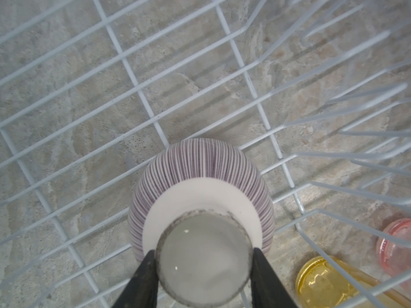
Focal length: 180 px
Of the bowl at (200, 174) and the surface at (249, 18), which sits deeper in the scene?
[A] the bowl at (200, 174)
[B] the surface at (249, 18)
[B]
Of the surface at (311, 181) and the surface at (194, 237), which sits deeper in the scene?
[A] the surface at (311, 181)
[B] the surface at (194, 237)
[A]
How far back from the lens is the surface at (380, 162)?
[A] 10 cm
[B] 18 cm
[B]
